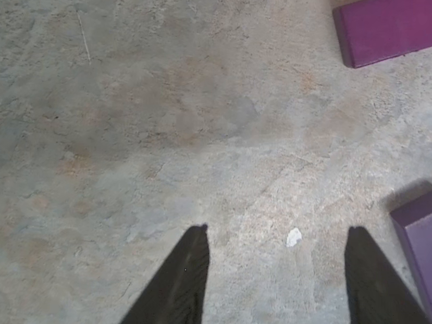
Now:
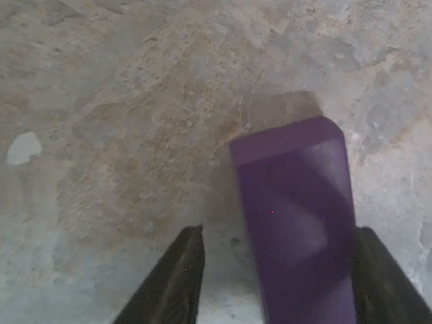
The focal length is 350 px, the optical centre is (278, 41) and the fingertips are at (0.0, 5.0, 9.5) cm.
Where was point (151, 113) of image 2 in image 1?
[350, 205]
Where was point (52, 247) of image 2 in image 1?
[312, 288]
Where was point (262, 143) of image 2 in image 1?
[409, 210]
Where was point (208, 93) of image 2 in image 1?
[376, 188]
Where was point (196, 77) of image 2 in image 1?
[369, 181]
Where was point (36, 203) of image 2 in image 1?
[302, 265]
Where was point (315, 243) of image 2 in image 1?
out of view
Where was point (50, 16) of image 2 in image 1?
[298, 167]
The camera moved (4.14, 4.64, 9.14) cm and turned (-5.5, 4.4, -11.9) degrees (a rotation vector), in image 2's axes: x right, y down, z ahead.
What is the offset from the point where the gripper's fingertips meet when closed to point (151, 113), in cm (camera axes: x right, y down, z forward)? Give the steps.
Same point in image 1: (350, 205)
Lens distortion: small
Corrected for the turn = (350, 205) rotated by (5.5, -4.4, 11.9) degrees = (290, 173)
Shift in x = 290 - 151 = 139 px
Pixels from centre = 290 - 278 = 12 px
Depth = (focal length × move right - pixels from centre × move ahead) / shift = (350 × 4.14 - 12 × 9.14) / 139 = (1449 - 109.68) / 139 = 1339.32 / 139 = 9.6 cm
Right of the camera ≈ -3.5 cm
Down from the camera ≈ 1.8 cm
From the fingertips = (right, down, depth) - fingertips = (-3.5, 1.8, 9.6) - (0.0, 5.0, 9.5) = (-3.5, -3.2, 0.1) cm
Between the fingers? no
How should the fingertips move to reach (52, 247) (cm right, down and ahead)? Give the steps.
Same point in image 1: (312, 288)
Lens distortion: small
Corrected for the turn = (312, 288) rotated by (5.5, -4.4, 11.9) degrees = (239, 240)
Shift in x = 239 - 52 = 187 px
Pixels from centre = 239 - 278 = -39 px
Depth = (focal length × move right - pixels from centre × move ahead) / shift = (350 × 4.14 - (-39) × 9.14) / 187 = (1449 - (-356.46)) / 187 = 1805.46 / 187 = 9.7 cm
Right of the camera ≈ -6.3 cm
Down from the camera ≈ 5.3 cm
From the fingertips = (right, down, depth) - fingertips = (-6.3, 5.3, 9.7) - (0.0, 5.0, 9.5) = (-6.3, 0.3, 0.2) cm
Between the fingers? no
